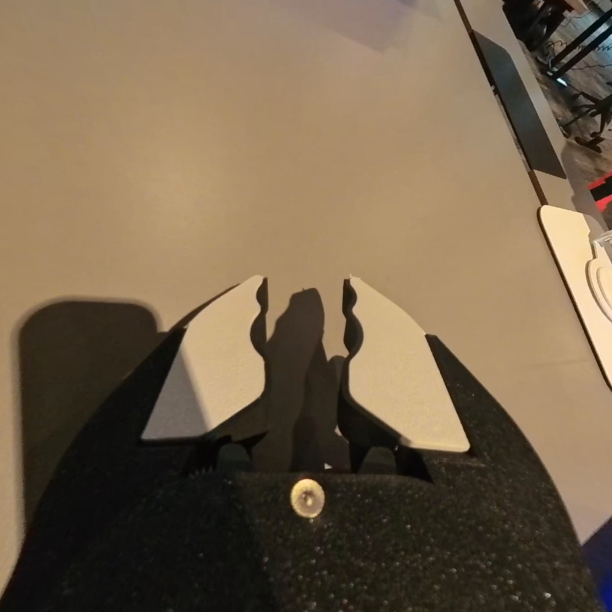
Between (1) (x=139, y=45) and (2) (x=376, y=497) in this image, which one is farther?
(1) (x=139, y=45)

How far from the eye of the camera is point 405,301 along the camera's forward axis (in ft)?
0.669

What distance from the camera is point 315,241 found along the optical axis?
0.184m

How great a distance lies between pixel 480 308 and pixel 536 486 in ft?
0.691

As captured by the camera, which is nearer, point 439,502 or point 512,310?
point 439,502

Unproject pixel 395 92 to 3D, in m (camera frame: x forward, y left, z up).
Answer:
(0.278, -0.088, 0.213)

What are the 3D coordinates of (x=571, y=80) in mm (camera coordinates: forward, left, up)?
(3605, -3422, 2923)

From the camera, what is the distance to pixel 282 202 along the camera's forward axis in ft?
0.597

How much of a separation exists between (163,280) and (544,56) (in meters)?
5.481

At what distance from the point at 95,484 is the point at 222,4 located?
0.304 metres

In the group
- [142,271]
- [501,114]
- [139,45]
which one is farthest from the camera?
[501,114]

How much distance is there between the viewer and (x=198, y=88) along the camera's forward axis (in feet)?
0.583

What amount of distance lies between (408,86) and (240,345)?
343 mm

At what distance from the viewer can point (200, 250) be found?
0.150m

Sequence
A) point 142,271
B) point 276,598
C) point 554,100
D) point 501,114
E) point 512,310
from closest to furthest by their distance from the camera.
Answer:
point 276,598 < point 142,271 < point 512,310 < point 501,114 < point 554,100

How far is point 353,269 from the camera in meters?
0.191

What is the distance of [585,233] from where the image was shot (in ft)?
1.211

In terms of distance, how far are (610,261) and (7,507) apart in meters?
0.570

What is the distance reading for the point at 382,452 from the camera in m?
0.059

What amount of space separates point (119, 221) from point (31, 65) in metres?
0.092

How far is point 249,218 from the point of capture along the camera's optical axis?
16.8 cm

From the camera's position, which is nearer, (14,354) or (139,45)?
(14,354)

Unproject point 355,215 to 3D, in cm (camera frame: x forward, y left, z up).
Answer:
(20.6, -3.6, 6.7)
